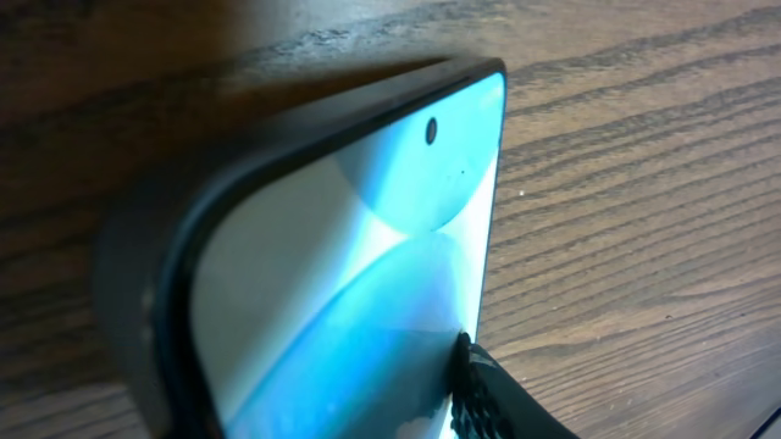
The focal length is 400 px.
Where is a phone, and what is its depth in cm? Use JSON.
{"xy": [305, 268], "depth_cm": 5.8}
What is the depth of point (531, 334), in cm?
13.1
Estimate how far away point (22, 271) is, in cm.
6.4
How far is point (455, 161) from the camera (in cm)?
7.5
